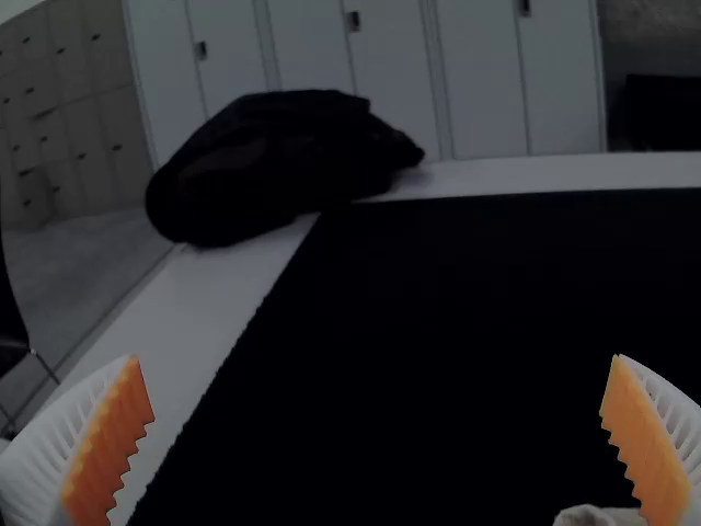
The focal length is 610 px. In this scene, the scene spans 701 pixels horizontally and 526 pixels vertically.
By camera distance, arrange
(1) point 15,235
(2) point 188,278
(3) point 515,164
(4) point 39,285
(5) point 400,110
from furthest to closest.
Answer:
(1) point 15,235
(5) point 400,110
(4) point 39,285
(3) point 515,164
(2) point 188,278

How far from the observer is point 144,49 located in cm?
337.5

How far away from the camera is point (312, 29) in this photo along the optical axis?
322.0cm

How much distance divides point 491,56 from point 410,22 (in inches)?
19.49

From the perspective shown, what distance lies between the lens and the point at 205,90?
3.476 metres

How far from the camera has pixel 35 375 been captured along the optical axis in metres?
2.043

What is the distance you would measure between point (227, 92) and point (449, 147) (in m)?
1.401

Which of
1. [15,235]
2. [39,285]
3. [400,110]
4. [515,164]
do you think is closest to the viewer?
[515,164]

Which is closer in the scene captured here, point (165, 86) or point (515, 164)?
point (515, 164)

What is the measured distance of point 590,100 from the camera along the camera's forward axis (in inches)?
125.47

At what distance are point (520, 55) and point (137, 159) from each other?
2.585 meters

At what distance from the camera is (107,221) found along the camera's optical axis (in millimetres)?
3818

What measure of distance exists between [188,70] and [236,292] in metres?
3.176

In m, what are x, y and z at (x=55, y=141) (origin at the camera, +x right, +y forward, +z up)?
(-2.445, 3.782, 0.986)

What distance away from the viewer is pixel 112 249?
3271mm

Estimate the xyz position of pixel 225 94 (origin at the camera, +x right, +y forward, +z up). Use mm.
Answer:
(-971, 3476, 1105)

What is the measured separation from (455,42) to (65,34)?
8.821 feet

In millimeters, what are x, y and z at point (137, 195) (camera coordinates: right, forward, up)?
(-1724, 3911, 550)

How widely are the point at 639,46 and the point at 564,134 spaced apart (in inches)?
35.84

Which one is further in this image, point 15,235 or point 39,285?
point 15,235

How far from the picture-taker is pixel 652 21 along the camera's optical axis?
324.6cm

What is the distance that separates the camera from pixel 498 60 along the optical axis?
316.8 centimetres
